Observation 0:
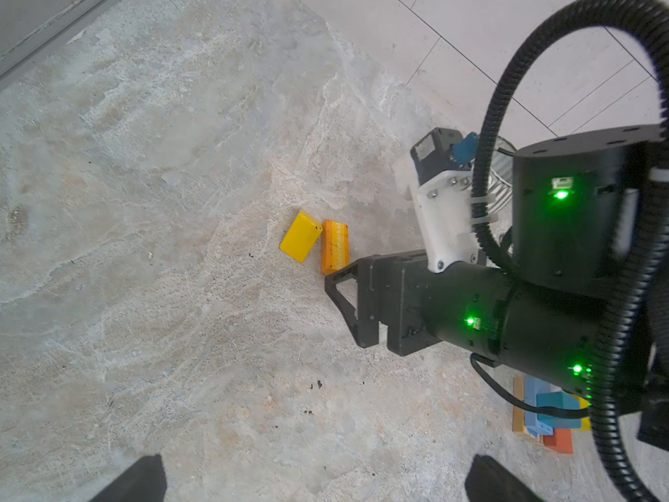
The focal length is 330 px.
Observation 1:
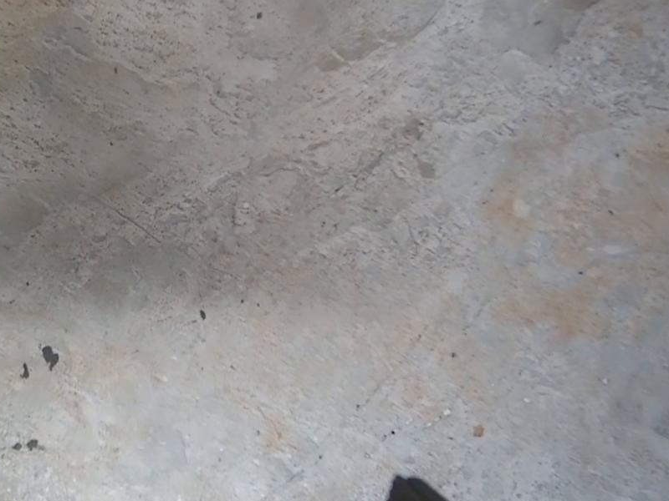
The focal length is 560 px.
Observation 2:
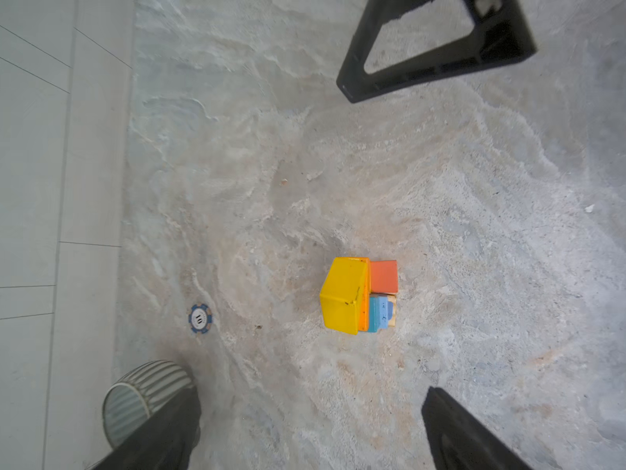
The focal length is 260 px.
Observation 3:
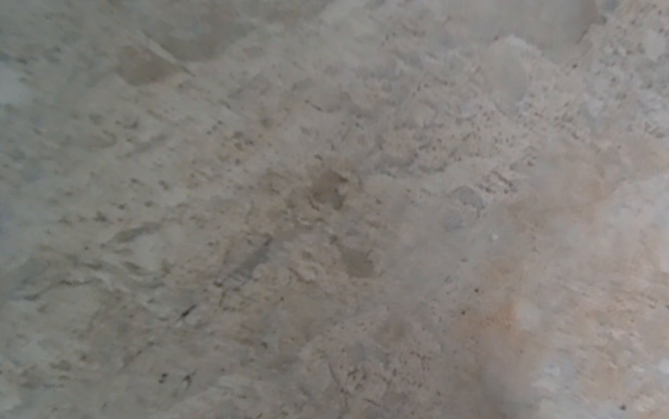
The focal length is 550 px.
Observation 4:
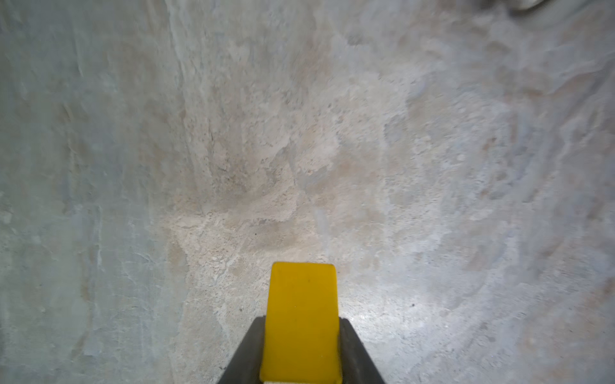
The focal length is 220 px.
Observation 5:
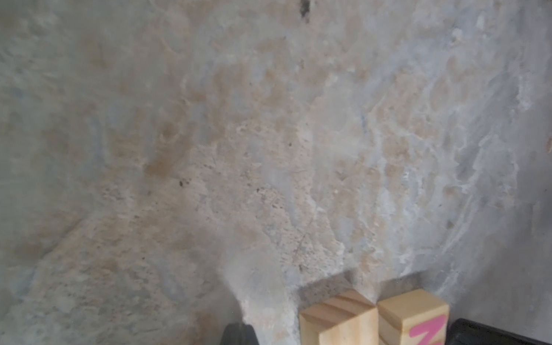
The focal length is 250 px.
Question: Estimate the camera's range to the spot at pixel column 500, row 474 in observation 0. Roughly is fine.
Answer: About 8 cm.

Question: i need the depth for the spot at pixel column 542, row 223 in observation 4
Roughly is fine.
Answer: 17 cm.

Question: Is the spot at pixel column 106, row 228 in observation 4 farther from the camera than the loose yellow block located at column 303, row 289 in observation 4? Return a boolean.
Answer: true

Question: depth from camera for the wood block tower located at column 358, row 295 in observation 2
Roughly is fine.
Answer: It's roughly 22 cm from the lens.

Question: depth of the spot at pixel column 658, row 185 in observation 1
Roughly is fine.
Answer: 24 cm.

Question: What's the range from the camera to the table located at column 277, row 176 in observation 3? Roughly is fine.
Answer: That's 10 cm.

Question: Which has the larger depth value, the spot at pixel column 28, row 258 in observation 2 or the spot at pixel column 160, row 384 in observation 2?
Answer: The spot at pixel column 28, row 258 in observation 2 is further away.

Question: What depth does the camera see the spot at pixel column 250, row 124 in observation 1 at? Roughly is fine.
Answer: Its depth is about 18 cm.

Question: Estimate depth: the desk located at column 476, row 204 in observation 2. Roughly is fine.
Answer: 26 cm.

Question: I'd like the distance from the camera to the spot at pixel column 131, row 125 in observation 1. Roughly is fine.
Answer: About 16 cm.

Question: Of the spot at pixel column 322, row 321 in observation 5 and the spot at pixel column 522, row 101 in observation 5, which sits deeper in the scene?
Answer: the spot at pixel column 522, row 101 in observation 5

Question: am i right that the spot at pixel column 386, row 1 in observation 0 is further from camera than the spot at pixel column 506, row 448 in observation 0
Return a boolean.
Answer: true

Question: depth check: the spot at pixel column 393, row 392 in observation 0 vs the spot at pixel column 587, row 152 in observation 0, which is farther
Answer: The spot at pixel column 393, row 392 in observation 0 lies farther out.

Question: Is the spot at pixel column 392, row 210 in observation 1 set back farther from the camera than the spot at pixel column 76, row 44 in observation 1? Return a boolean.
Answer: true

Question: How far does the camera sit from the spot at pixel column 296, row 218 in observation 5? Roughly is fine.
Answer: 10 cm or so.

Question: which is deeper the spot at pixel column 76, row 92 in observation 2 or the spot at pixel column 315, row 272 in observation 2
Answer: The spot at pixel column 76, row 92 in observation 2 is further away.

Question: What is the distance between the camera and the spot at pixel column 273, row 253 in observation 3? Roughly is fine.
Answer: Approximately 10 cm.

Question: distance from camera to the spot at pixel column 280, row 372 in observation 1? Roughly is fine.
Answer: It's 19 cm away.

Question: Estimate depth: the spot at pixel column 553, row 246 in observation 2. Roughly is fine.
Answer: Roughly 24 cm.

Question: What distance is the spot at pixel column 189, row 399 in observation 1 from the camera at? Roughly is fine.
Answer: It's 18 cm away.

